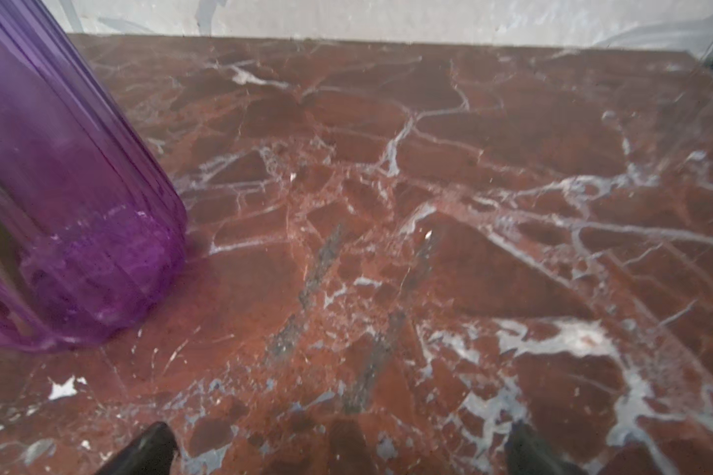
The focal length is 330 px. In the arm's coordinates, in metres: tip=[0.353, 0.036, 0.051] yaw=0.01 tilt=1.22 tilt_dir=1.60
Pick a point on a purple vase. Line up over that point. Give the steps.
Purple vase: pixel (28, 211)
Spot straight below the gripper: (335, 472)
Offset right in the picture: about -0.119 m
Offset up in the picture: about 0.074 m
Picture right, in the arm's axes = (cos(yaw), sin(yaw)) = (cos(0.01), sin(0.01)) = (1.000, 0.010)
Picture up, in the arm's axes = (-sin(yaw), cos(yaw)) = (-0.010, 1.000)
Move = offset right * picture right + offset up * picture up = -0.119 * (1.000, 0.010) + 0.074 * (-0.010, 1.000) = (-0.120, 0.073) m
New position = tip + move = (0.353, 0.036) + (-0.120, 0.073) = (0.233, 0.109) m
Distance to move = sqrt((-0.120)^2 + 0.073^2) = 0.140 m
Lined up to begin with (within 0.02 m)? 0.140 >= 0.02, so no
